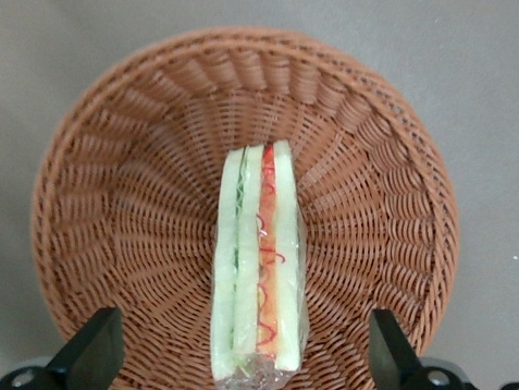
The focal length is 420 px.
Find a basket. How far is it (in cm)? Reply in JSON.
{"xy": [125, 239], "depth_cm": 33.0}
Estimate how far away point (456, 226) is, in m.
0.274
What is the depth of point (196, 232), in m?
0.323
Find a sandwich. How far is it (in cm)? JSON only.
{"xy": [257, 271], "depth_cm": 24.2}
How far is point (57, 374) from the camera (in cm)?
11.1
